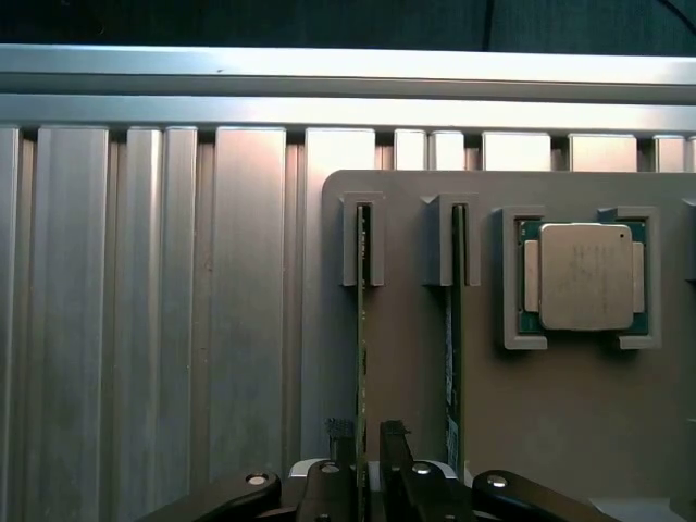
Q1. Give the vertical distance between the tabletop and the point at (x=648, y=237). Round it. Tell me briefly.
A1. Its height is 2 centimetres.

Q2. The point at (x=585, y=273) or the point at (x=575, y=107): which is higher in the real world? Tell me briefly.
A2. The point at (x=585, y=273) is higher.

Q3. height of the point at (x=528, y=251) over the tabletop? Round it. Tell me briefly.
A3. Its height is 2 centimetres.

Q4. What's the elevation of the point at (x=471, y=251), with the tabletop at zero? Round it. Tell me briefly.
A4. It's 3 centimetres up.

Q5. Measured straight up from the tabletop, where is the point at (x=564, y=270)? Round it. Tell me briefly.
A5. It's 2 centimetres up.

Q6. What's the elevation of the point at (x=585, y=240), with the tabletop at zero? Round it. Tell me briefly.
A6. Its height is 2 centimetres.

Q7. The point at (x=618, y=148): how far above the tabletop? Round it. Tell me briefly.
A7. It's 0 centimetres up.

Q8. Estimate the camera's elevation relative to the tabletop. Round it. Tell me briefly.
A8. The camera is at 19 centimetres.

